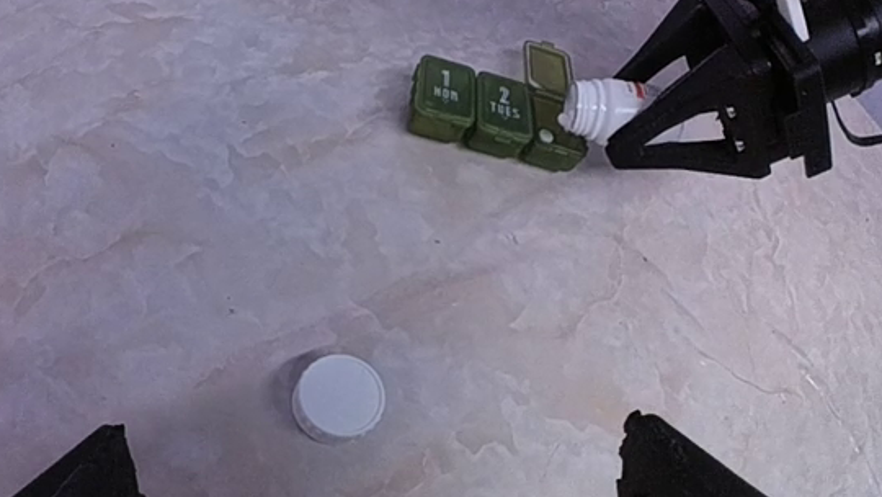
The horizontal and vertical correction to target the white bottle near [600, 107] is 4.1in to the right and 0.2in up.
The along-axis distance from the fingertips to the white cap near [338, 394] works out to 2.6in.
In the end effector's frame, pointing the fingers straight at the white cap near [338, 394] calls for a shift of 0.4in to the left and 2.2in down.
